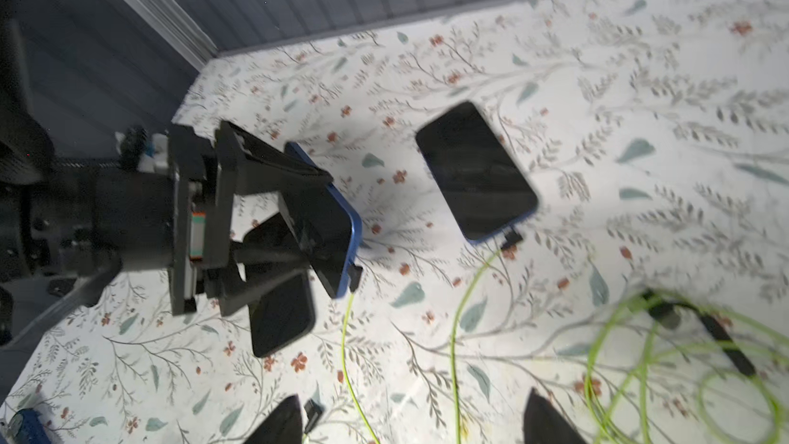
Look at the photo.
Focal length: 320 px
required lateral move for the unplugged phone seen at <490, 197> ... right
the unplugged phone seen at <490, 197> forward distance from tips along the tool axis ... 216 millimetres
